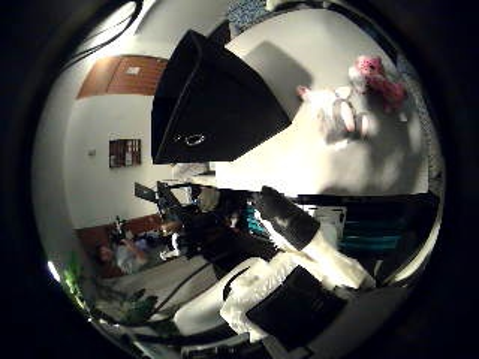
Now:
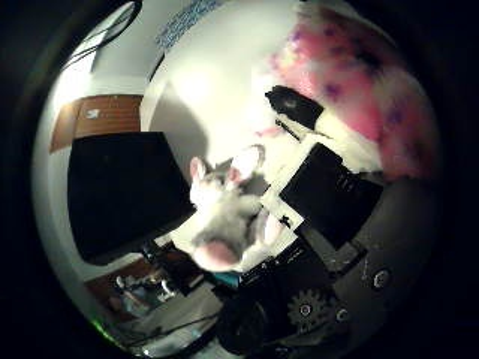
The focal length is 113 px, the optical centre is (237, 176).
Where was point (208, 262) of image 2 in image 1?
[348, 113]
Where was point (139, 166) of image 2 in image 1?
[253, 74]
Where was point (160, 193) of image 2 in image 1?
[271, 97]
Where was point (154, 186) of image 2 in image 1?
[266, 90]
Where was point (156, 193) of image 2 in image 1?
[268, 94]
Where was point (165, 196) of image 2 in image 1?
[273, 100]
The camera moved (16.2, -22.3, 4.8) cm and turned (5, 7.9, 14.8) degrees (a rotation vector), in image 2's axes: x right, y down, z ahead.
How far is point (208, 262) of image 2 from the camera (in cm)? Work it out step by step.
Match in image 1: (348, 113)
Lens distortion: too large to triangulate
Depth by eye ≈ 10.0 cm
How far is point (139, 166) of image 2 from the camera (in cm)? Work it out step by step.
Match in image 1: (253, 74)
Lens distortion: too large to triangulate
Depth by eye ≈ 20.4 cm
